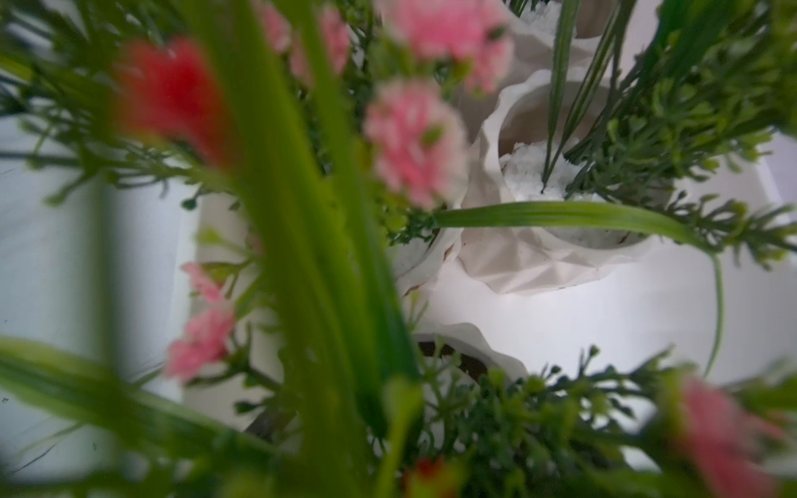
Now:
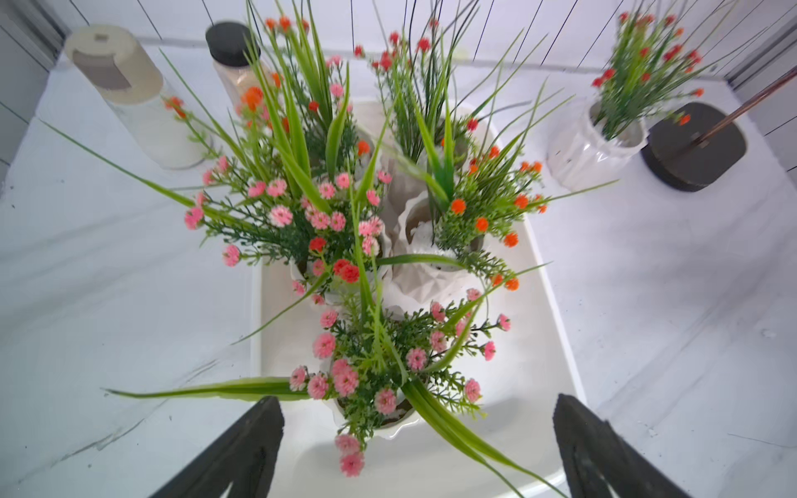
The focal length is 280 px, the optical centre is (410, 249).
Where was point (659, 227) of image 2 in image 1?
out of view
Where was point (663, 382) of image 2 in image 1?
out of view
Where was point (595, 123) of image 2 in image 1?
out of view
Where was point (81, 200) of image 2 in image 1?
out of view
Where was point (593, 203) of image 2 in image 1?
out of view
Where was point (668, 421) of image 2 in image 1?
out of view
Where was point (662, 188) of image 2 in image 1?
out of view
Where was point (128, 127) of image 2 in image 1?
out of view
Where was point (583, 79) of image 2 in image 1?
out of view
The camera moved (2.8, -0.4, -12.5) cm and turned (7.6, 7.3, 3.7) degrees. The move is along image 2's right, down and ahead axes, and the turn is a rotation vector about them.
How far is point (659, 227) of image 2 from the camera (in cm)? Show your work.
In image 1: out of view, so can't triangulate
Depth ~ 39.3 cm
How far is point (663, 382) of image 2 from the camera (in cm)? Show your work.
In image 1: out of view, so can't triangulate
Depth ~ 31.4 cm
